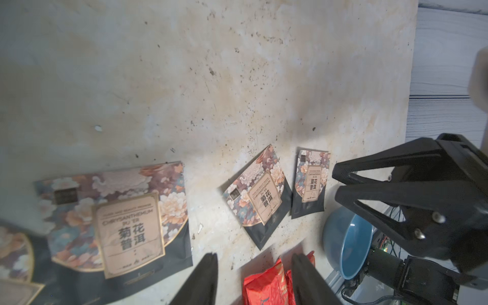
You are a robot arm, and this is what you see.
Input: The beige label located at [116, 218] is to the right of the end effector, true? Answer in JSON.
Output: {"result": false}
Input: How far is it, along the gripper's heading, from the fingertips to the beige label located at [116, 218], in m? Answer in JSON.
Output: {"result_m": 0.027}
